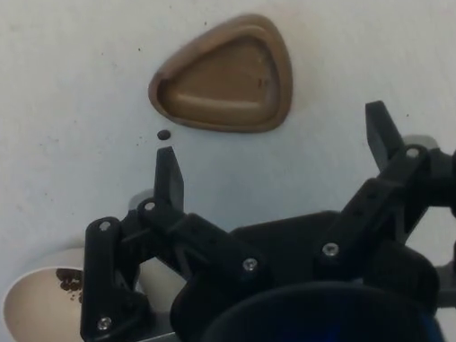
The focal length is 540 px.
> Between the cup located at [45, 320] and the bowl located at [223, 77], what's the distance (inches)? No need to be exact.
Looks like 10 inches.
> Depth reading at the cup (inches)? No need to be exact.
Estimated at 19 inches.
> Grasp planning: width of the bowl (inches)? No need to be exact.
About 4 inches across.
